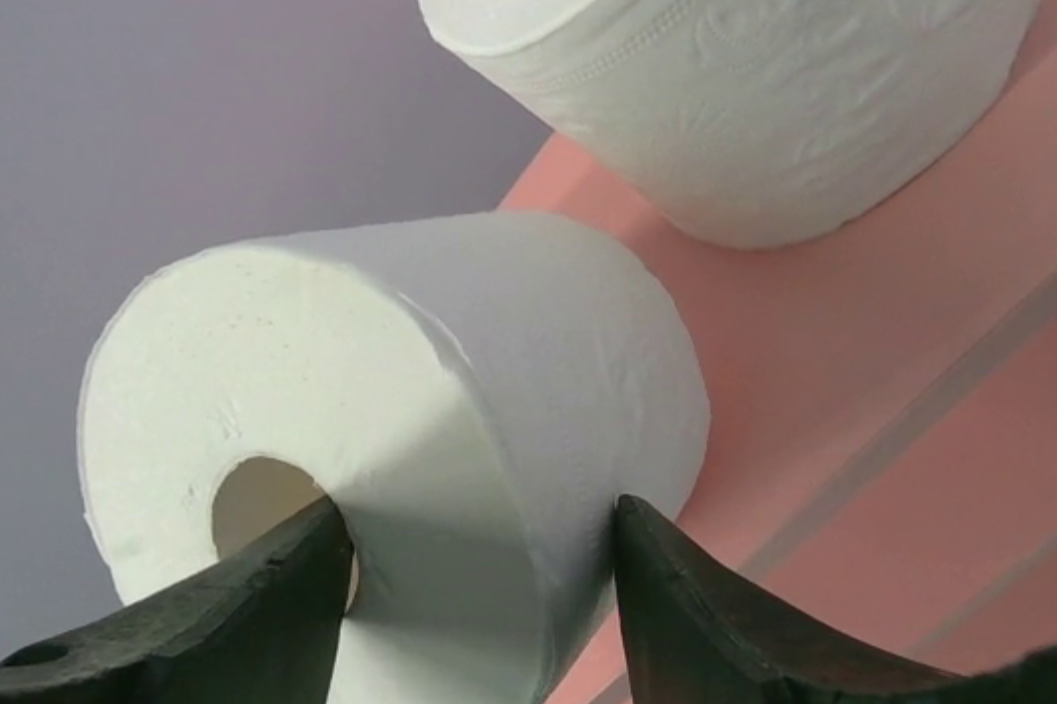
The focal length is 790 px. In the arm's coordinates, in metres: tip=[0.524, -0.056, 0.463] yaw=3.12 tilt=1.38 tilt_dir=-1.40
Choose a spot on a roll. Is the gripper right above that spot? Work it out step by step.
Roll: pixel (473, 377)
Going straight down, the gripper lands at: (479, 514)
Offset right in the image: about 0.030 m
Offset up in the image: about 0.008 m
Image right, in the arm's axes = (cos(yaw), sin(yaw)) = (cos(3.12), sin(3.12)) = (-1.000, 0.022)
Image up, in the arm's axes = (-sin(yaw), cos(yaw)) = (-0.022, -1.000)
Move = offset right * image right + offset up * image up = 0.030 * (-1.000, 0.022) + 0.008 * (-0.022, -1.000) = (-0.030, -0.007) m
Target = tip + move = (0.524, -0.056) + (-0.030, -0.007) = (0.494, -0.063) m
Length of the move = sqrt((-0.030)^2 + (-0.007)^2) = 0.031 m
Lined up (within 0.02 m)? 0.031 >= 0.02, so no
